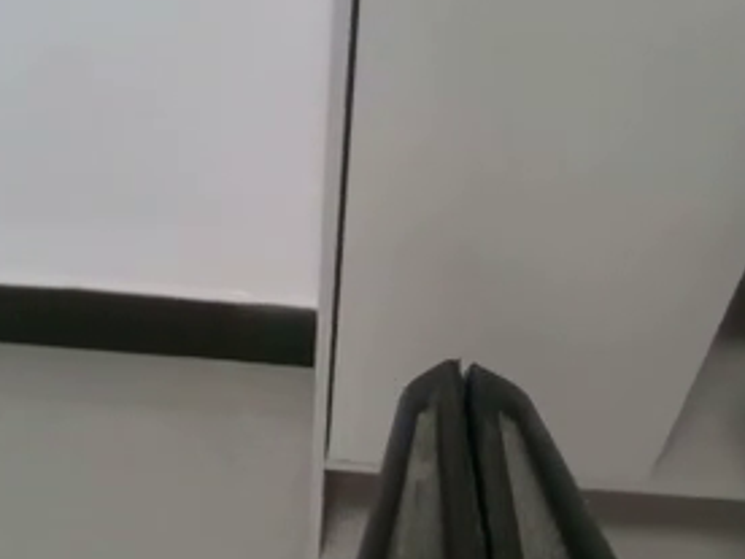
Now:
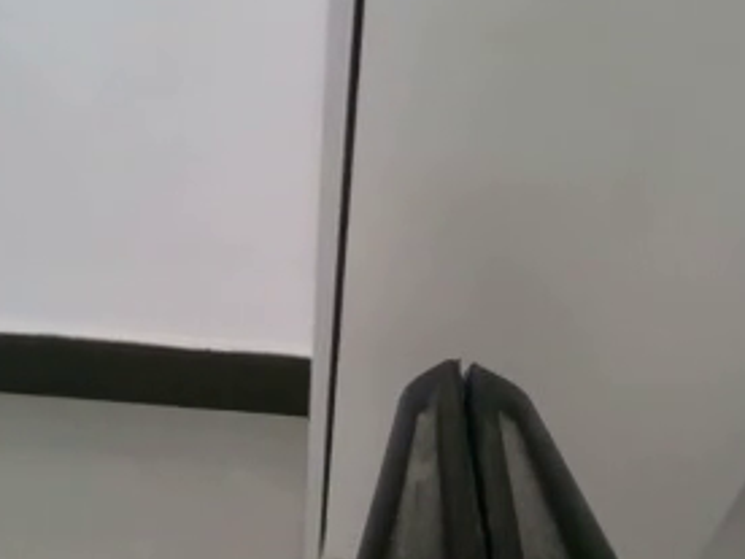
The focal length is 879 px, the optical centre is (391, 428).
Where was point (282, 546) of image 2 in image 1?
[287, 474]
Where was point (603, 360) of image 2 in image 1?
[568, 258]
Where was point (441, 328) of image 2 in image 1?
[433, 228]
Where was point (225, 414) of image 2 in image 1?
[236, 362]
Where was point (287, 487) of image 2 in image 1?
[293, 424]
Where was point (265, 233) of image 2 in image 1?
[274, 191]
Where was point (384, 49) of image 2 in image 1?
out of view
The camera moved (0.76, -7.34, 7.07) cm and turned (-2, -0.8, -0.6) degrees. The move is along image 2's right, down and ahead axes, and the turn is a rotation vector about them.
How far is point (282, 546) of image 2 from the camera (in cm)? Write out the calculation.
In image 1: (287, 474)
Lens distortion: small
Without the rotation = (287, 474) rotated by (2, 0.8, 0.6) degrees = (299, 442)
Shift in y = 442 − 546 = -104 px
Pixels from centre = 442 − 428 = 14 px
Depth = (focal length × move down − pixels from centre × move ahead) ÷ shift = (879 × (-7.34) − 14 × 7.07) ÷ (-104) = (-6451.86 − 98.98) ÷ (-104) = -6550.84 ÷ (-104) = 63.0 cm
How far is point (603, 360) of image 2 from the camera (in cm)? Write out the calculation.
In image 1: (568, 258)
Lens distortion: small
Without the rotation = (568, 258) rotated by (2, 0.8, 0.6) degrees = (584, 227)
Shift in y = 227 − 360 = -133 px
Pixels from centre = 227 − 428 = -201 px
Depth = (focal length × move down − pixels from centre × move ahead) ÷ shift = (879 × (-7.34) − (-201) × 7.07) ÷ (-133) = (-6451.86 − (-1421.07)) ÷ (-133) = -5030.79 ÷ (-133) = 37.8 cm
